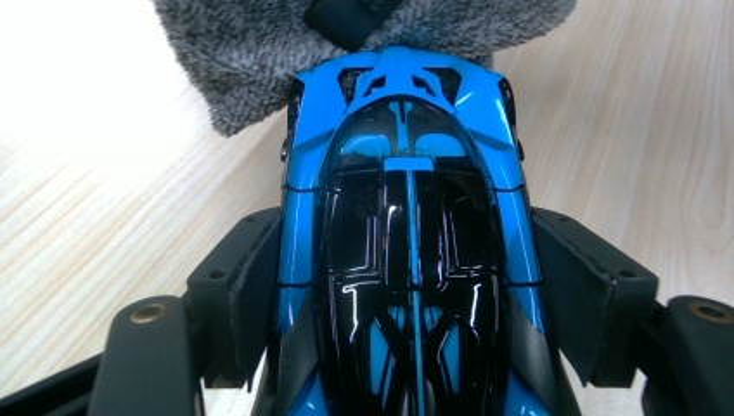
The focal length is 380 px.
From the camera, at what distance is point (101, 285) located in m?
0.17

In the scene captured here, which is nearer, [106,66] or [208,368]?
[208,368]

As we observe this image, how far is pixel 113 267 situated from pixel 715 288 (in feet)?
0.88

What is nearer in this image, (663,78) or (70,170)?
(70,170)

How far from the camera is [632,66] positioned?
0.760 ft

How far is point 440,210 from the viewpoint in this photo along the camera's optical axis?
8.1cm

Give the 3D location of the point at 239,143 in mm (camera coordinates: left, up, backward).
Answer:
(69, 35, -203)

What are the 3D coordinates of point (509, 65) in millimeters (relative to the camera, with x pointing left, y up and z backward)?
(-88, 89, -232)

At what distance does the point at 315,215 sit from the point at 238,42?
65 mm

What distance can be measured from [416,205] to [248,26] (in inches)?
3.11

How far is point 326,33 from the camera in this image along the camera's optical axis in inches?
4.83

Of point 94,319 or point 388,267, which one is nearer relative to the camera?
point 388,267

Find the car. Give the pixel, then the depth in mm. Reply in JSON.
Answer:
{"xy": [407, 227], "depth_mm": 78}

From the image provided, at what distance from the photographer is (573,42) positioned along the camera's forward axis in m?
0.24

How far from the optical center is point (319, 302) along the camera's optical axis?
2.95 inches

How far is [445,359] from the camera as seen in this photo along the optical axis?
0.07 metres

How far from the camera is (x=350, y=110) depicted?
9.8cm
